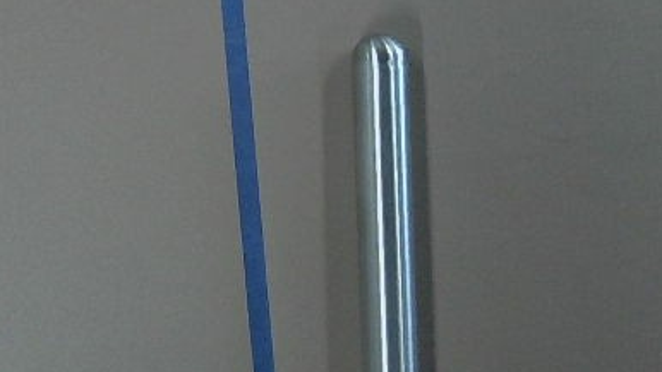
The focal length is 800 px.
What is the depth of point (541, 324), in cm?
37.6
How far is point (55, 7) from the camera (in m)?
0.35
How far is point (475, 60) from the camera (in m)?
0.37
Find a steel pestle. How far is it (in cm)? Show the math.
Location: (388, 237)
Endpoints: (360, 256), (413, 255)
Size in the image = sqrt((413 - 360)^2 + (256 - 255)^2) = 53 px
Real size: about 2.4 cm
Depth = focal length * real size / size in the image = 800 * 2.4 / 53 = 36.2 cm
